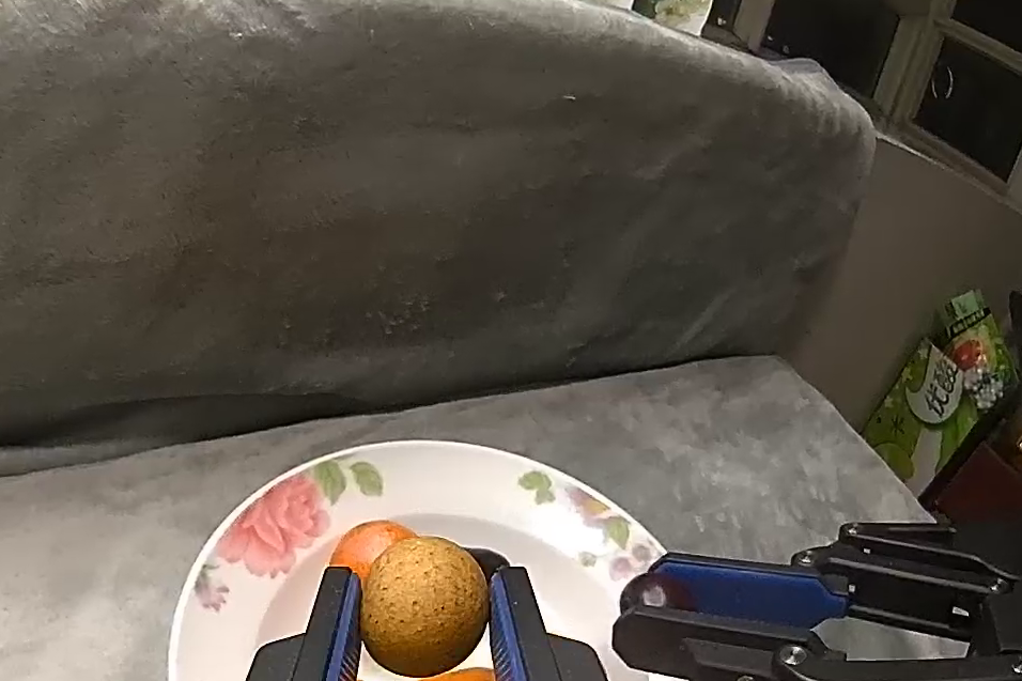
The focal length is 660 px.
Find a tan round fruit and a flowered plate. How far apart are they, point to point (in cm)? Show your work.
Tan round fruit: pixel (423, 597), depth ≈ 11.3 cm
Flowered plate: pixel (577, 544), depth ≈ 24.1 cm
Offset in the image plane ≈ 6.0 cm
Depth offset = 24.1 − 11.3 = 12.8 cm
Distance = √(offset in the image plane² + depth offset²) = √(6.0² + 12.8²) = 14.1 cm
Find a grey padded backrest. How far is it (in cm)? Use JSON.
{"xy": [55, 178], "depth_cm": 17.6}
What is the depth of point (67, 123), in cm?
16.8
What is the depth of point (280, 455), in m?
0.275
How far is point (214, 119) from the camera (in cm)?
18.9
